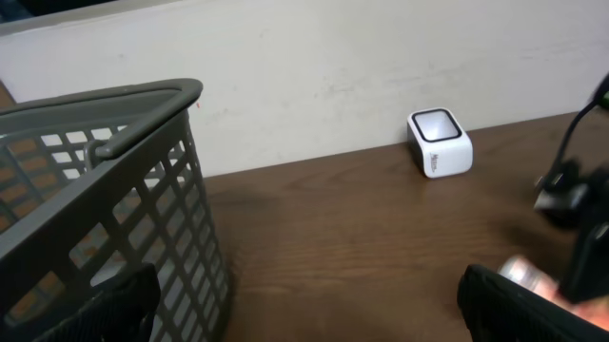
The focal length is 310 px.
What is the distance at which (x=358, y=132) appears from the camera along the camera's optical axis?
678 millimetres

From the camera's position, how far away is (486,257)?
1.297 feet

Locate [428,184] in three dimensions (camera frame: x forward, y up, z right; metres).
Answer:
(0.548, -0.023, 0.217)

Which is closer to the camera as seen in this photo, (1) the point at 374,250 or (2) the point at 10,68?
(1) the point at 374,250

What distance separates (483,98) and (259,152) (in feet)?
1.631

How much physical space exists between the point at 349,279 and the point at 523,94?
0.567 m

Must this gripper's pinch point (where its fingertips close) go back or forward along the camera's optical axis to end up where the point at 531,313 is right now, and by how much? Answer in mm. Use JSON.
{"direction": "back", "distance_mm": 28}

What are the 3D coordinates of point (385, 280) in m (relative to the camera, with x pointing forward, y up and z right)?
(0.393, -0.139, 0.101)

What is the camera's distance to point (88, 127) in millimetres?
340

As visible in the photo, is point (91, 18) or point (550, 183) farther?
point (91, 18)

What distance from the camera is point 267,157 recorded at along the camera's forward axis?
69.8cm

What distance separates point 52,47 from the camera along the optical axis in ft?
1.885

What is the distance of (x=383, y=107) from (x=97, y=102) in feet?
1.678

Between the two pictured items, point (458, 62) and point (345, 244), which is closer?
point (345, 244)

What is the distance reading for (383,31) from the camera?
1.908 ft

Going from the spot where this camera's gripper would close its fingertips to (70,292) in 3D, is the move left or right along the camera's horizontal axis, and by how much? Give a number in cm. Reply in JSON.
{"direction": "left", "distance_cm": 12.4}

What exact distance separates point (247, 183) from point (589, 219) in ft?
1.778

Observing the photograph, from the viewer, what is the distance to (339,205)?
1.778 feet

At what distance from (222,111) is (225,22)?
17.1 centimetres

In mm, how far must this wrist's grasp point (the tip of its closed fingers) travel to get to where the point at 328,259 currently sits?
357

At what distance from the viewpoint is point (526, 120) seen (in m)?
0.682

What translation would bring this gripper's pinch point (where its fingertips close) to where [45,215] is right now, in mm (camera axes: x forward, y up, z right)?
(50, 13, -123)

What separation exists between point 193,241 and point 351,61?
0.466 meters

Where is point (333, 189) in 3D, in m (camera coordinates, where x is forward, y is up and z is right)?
(0.584, -0.034, 0.051)

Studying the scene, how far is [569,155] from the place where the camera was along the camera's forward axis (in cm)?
54.4

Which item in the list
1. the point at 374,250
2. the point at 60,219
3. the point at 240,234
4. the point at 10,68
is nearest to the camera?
the point at 60,219

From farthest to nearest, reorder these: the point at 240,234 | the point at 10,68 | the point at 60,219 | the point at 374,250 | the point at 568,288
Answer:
the point at 10,68 → the point at 240,234 → the point at 374,250 → the point at 568,288 → the point at 60,219
